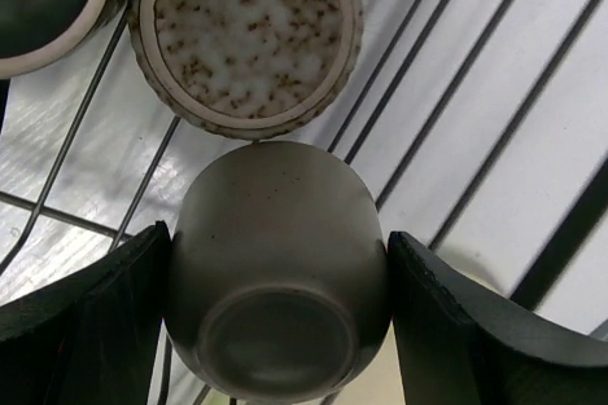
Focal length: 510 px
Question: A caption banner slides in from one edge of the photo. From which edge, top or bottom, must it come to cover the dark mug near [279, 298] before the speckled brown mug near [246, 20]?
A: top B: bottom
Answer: B: bottom

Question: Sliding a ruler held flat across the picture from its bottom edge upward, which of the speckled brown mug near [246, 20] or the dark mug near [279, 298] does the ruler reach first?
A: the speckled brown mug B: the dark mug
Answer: B: the dark mug

